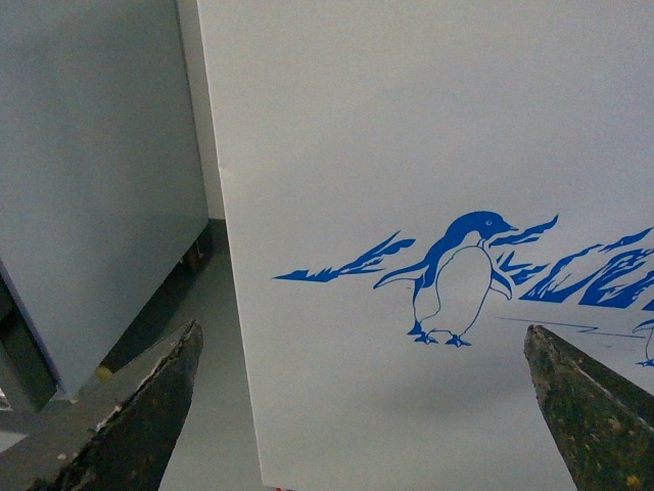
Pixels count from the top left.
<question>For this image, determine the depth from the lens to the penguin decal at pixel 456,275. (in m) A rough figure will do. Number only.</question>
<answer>0.32</answer>
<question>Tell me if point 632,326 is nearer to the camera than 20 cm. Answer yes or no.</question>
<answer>no</answer>
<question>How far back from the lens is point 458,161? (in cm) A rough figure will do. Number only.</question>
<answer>27</answer>
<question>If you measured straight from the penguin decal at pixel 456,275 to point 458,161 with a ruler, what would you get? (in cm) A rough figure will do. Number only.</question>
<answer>10</answer>
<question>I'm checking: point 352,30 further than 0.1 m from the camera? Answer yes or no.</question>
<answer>yes</answer>
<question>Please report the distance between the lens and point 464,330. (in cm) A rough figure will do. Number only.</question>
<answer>35</answer>
